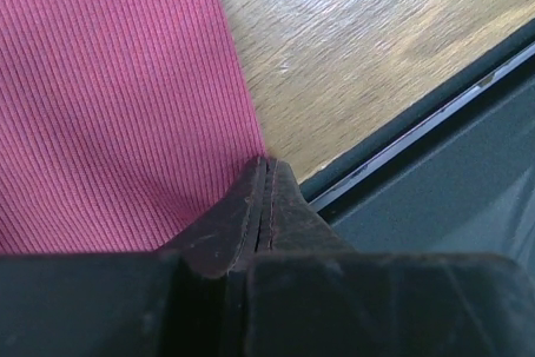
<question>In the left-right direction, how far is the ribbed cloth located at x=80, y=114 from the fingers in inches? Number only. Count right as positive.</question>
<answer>-2.0</answer>
